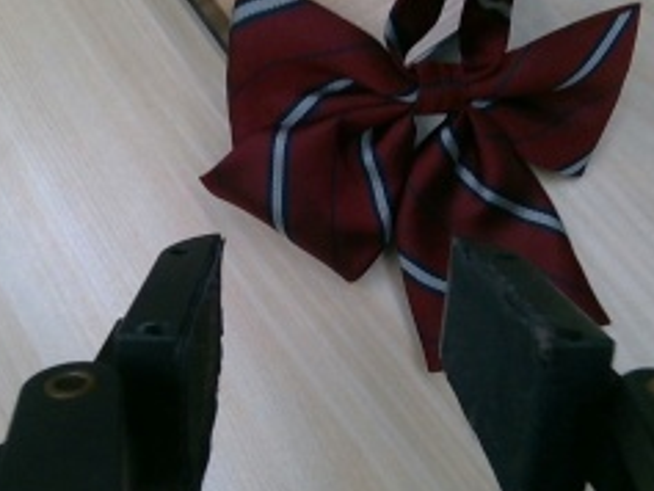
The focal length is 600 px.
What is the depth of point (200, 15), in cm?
23.3
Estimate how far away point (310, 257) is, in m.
0.22
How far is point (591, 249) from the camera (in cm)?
21.1
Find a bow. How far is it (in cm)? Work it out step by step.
Position in the image: (362, 186)
Opposite edges: (229, 112), (591, 149)
Size in pixels = √((591 - 229)² + (149 - 112)²) = 364 px
True size ≈ 12.5 cm
Depth = focal length × true size / size in pixels = 600 × 12.5 / 364 = 20.6 cm
